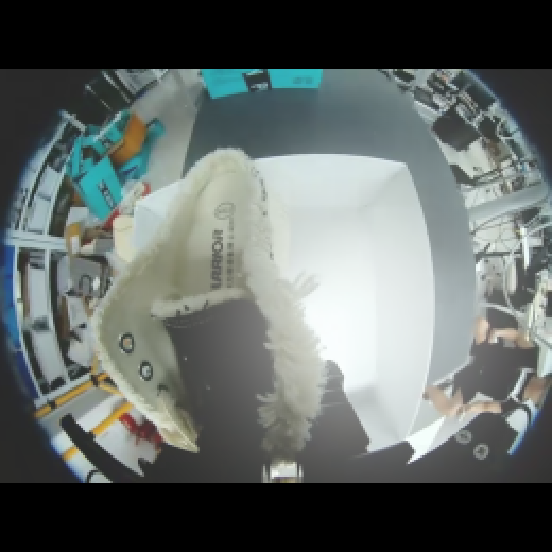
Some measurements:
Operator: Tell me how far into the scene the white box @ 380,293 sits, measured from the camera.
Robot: around 26.7 centimeters
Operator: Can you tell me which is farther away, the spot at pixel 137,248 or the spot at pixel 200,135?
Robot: the spot at pixel 200,135
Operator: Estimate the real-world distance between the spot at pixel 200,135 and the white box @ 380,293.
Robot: around 47.5 centimeters
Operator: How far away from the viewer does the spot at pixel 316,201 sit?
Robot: around 23.6 centimeters
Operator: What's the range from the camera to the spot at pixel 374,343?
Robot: around 27.1 centimeters
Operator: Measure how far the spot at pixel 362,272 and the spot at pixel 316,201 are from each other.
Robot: around 13.1 centimeters
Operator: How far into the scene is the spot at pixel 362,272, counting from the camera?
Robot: around 27.0 centimeters
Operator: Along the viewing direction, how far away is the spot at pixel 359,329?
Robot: around 27.1 centimeters
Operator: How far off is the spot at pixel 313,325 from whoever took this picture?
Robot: around 27.2 centimeters
